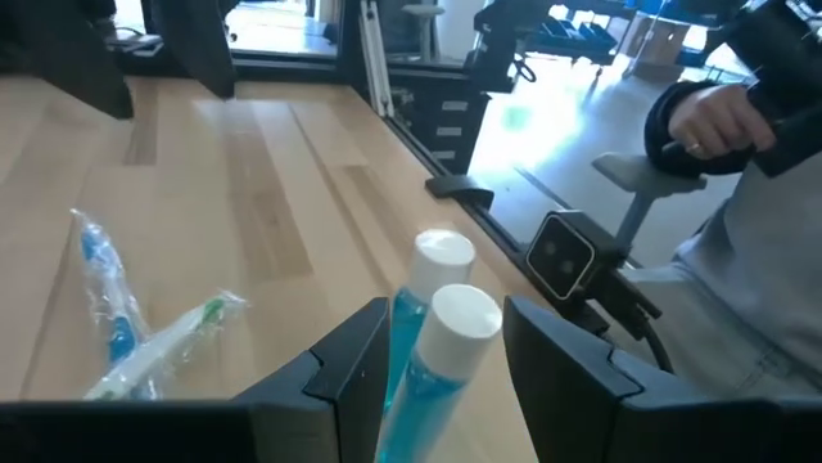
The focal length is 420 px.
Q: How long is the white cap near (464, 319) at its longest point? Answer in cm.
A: 2.9 cm
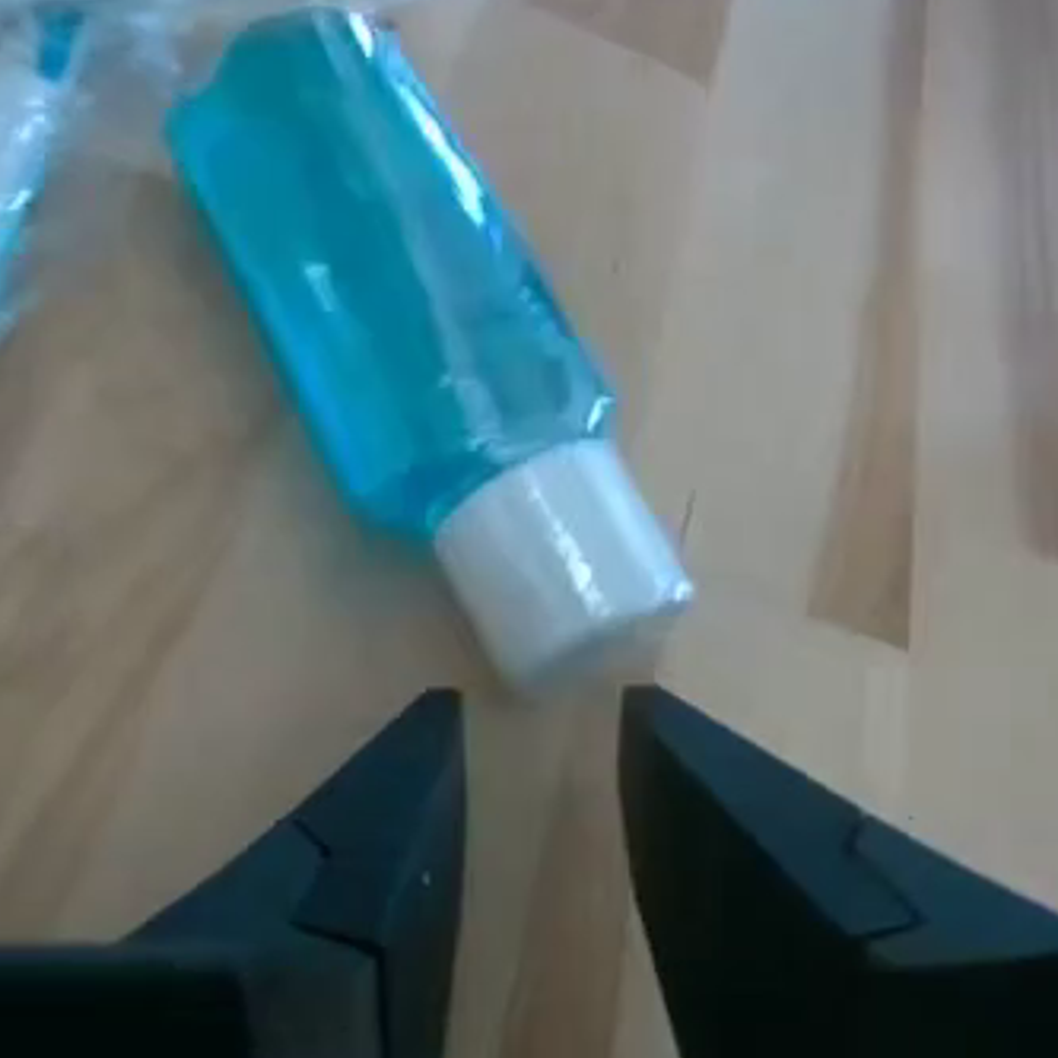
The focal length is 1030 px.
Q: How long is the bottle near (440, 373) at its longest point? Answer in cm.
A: 8.6 cm
